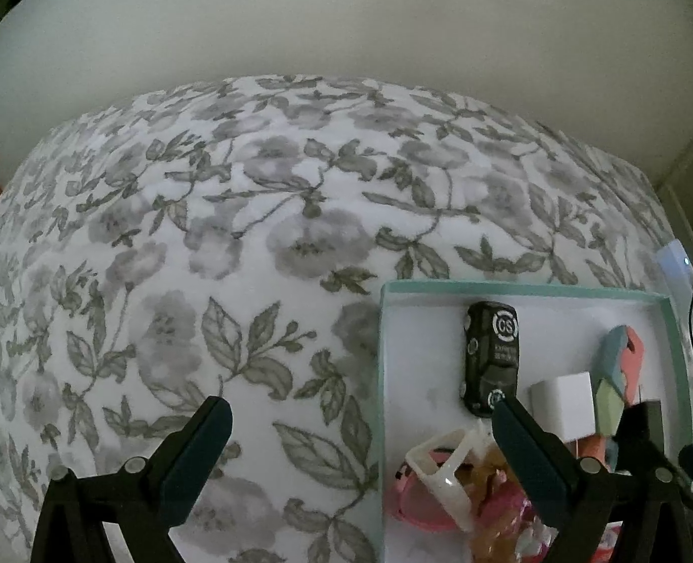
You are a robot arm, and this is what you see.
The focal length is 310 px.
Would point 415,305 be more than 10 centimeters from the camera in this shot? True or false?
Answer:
True
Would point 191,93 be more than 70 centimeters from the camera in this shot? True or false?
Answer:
False
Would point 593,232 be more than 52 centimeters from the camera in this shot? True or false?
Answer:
False
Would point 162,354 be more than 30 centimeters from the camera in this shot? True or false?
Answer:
False
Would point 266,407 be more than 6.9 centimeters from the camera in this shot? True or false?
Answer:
True
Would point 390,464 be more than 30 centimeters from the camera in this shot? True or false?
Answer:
False
